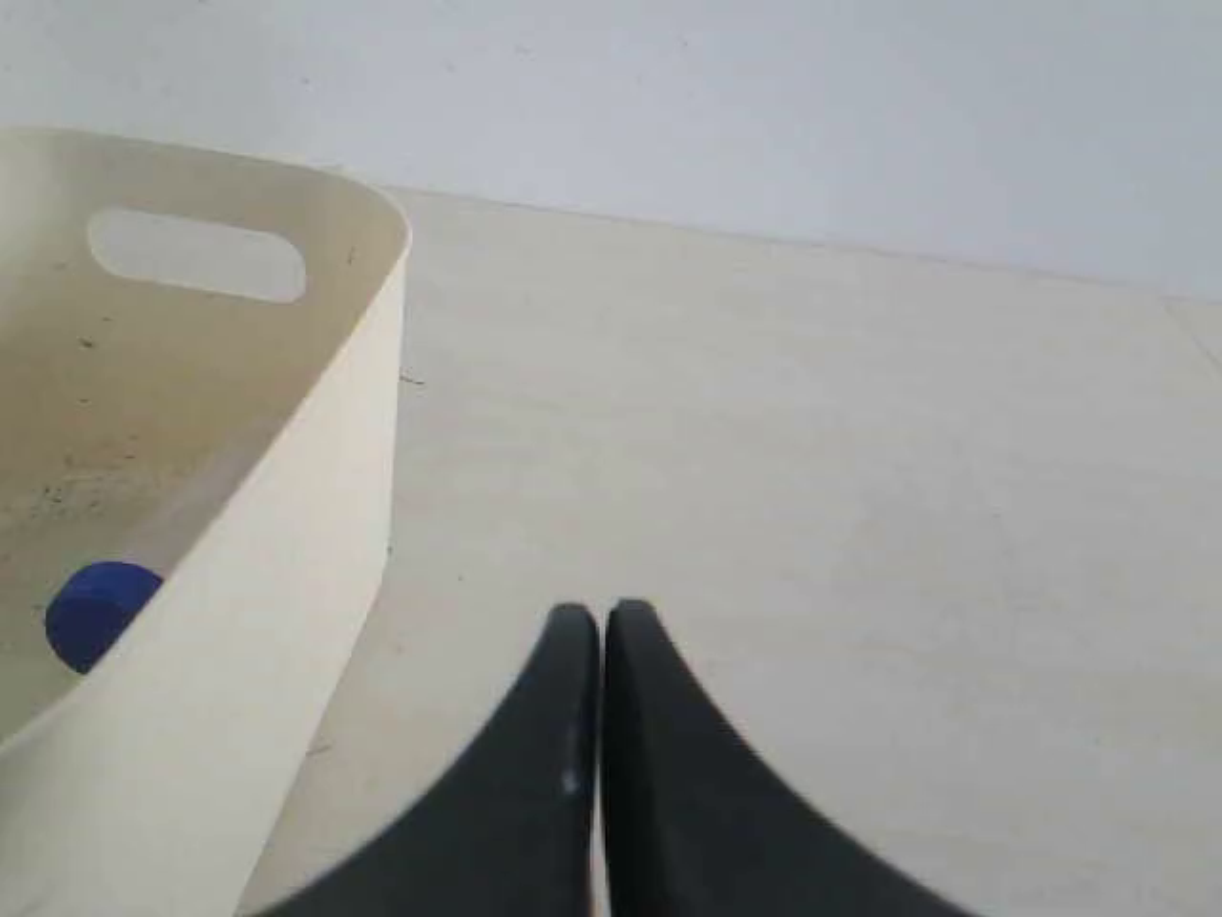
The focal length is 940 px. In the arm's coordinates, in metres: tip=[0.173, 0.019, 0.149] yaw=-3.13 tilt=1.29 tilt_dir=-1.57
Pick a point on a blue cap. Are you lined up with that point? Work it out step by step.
Blue cap: at (100, 610)
Spot straight below the gripper: below the picture
Offset right in the picture ≈ -0.126 m
Offset up in the picture ≈ 0.095 m
Picture right, in the arm's axes = (cos(yaw), sin(yaw)) = (cos(-3.13), sin(-3.13)) = (-1.000, -0.012)
Picture up, in the arm's axes = (-sin(yaw), cos(yaw)) = (0.012, -1.000)
Move = offset right × picture right + offset up × picture up = -0.126 × (-1.000, -0.012) + 0.095 × (0.012, -1.000) = (0.127, -0.093) m
New position = tip + move = (0.173, 0.019) + (0.127, -0.093) = (0.300, -0.074) m
Length of the move = √(0.127² + (-0.093)²) = 0.157 m
Lined up (within 0.02 m)? 0.157 ≥ 0.02, so no
